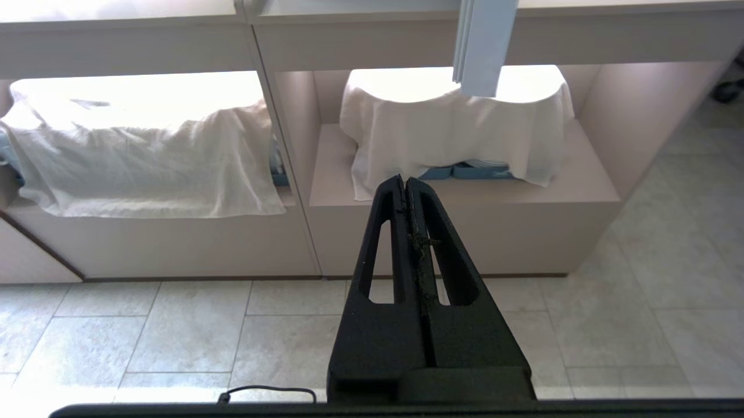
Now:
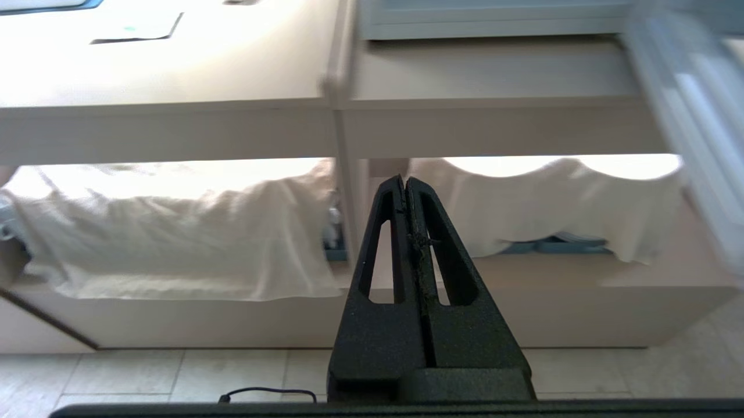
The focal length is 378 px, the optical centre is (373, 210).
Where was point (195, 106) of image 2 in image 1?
[144, 22]
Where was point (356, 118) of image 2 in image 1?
[266, 32]
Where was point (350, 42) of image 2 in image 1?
out of view
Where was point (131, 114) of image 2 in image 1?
[96, 29]
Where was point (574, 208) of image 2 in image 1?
[473, 131]
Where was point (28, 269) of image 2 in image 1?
[21, 193]
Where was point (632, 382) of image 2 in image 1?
[550, 303]
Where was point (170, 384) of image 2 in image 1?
[147, 308]
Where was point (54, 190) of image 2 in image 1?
[43, 123]
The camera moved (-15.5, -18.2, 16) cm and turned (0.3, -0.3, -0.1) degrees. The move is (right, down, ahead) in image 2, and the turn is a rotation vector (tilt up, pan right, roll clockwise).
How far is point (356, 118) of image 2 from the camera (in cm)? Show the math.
Same point in image 1: (266, 32)
Lens distortion: small
Corrected for the turn = (266, 32) rotated by (-0.3, 0.3, 0.1) degrees = (269, 34)
Shift in x = 269 - 356 = -87 px
Pixels from centre = 269 - 373 = -104 px
Depth = (focal length × move right - pixels from centre × move ahead) / shift = (378 × (-15.5) - (-104) × 16) / (-87) = (-5859 - (-1664)) / (-87) = -4195 / (-87) = 48.2 cm
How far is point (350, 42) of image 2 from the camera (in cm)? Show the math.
Same point in image 1: out of view, so can't triangulate
Depth by eye ≈ 49.8 cm
